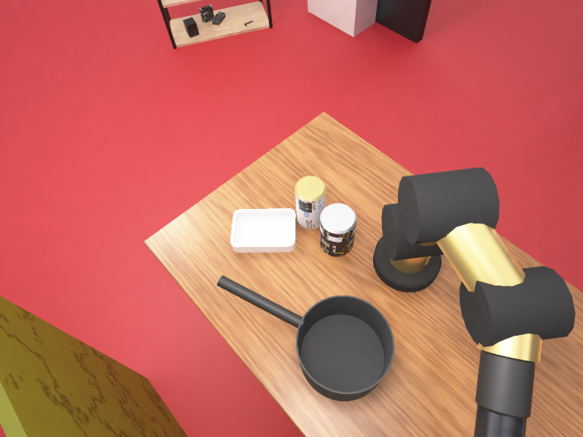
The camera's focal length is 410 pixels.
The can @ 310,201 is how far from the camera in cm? 84.3 centimeters
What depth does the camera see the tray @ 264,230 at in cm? 94.6 centimeters
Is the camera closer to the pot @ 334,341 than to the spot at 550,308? nope
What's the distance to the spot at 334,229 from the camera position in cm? 81.3 centimeters
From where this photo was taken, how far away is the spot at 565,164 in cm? 183.3 centimeters
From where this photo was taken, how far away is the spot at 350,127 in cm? 202.5 centimeters
